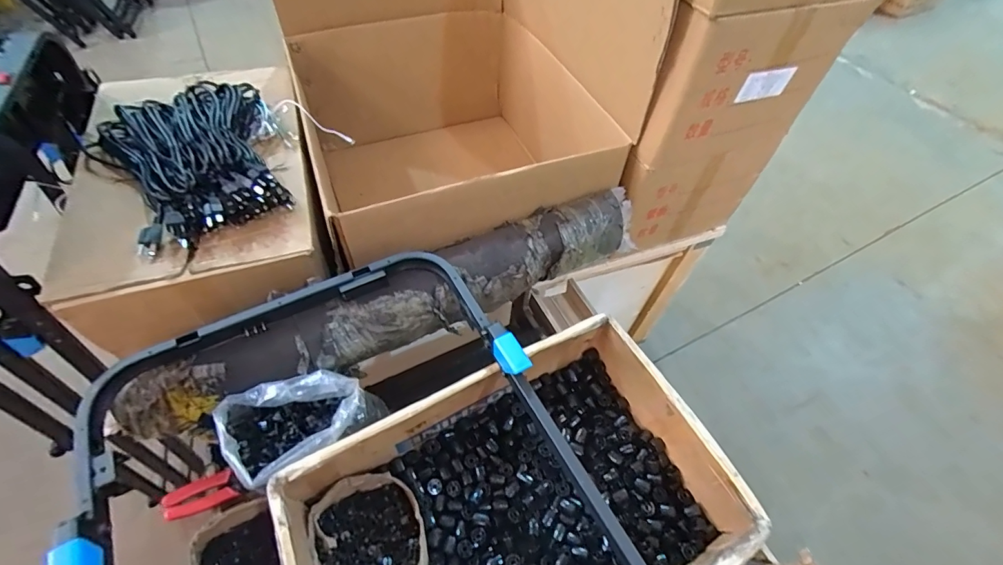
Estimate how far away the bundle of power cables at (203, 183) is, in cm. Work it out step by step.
Opposite edges: (103, 164), (253, 86)
Physical size ≈ 28.3 cm
Size in pixels = sqrt((253 - 103)^2 + (164 - 86)^2) = 169 px
Focal length ≈ 440 px
Depth = focal length * physical size / size in pixels = 440 * 28.3 / 169 = 73.7 cm
